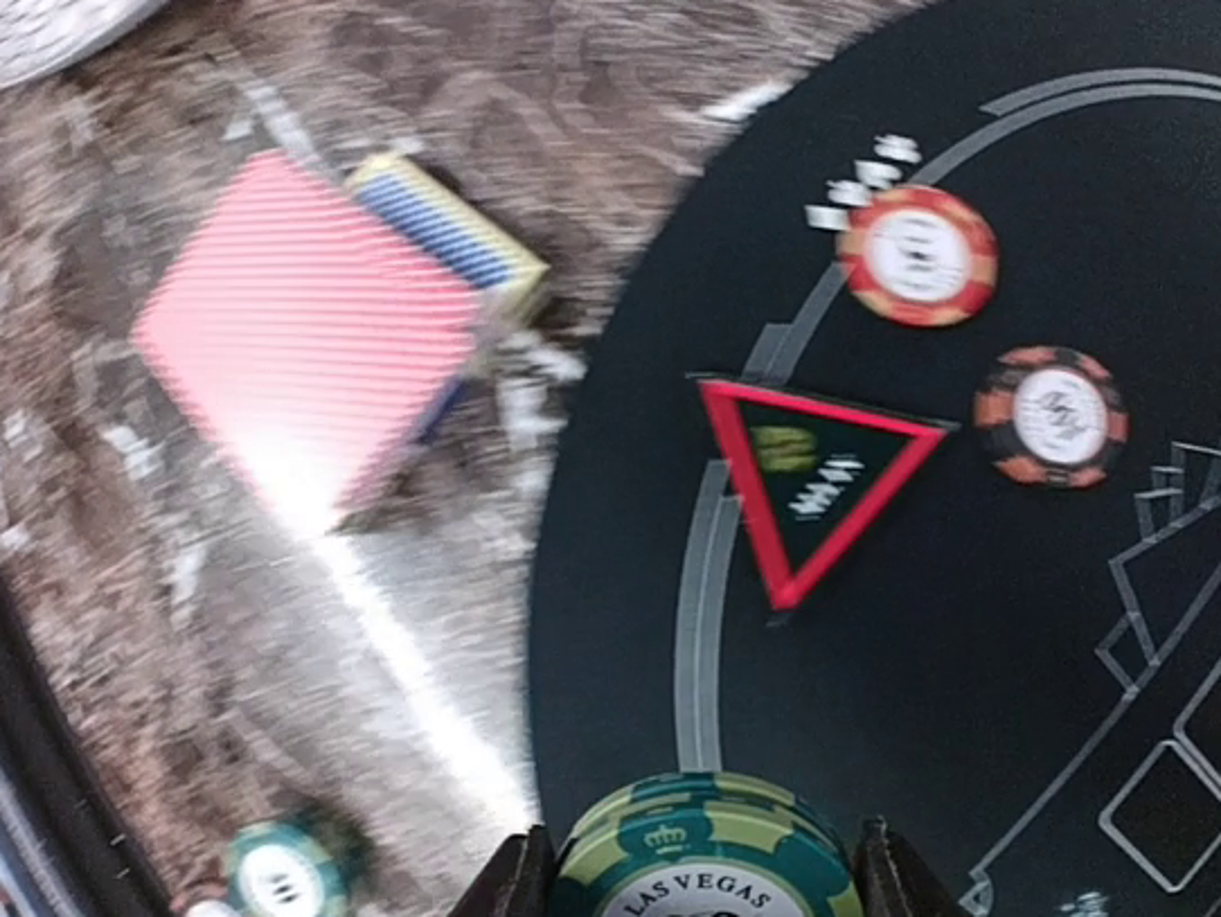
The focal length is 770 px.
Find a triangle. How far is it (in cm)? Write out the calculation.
Pixel: (818, 465)
Opposite edges: (784, 608), (826, 400)
Span in the image = √((826 - 784)² + (608 - 400)²) = 212 px
Actual span ≈ 5.4 cm
Depth = focal length × actual span / span in the image = 770 × 5.4 / 212 = 19.6 cm
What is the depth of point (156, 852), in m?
0.198
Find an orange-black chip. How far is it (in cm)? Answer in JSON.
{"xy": [1053, 422], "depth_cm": 19.7}
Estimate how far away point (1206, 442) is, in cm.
20.2
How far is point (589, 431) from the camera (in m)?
0.205
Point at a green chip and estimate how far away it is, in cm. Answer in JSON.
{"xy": [699, 906], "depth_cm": 8.1}
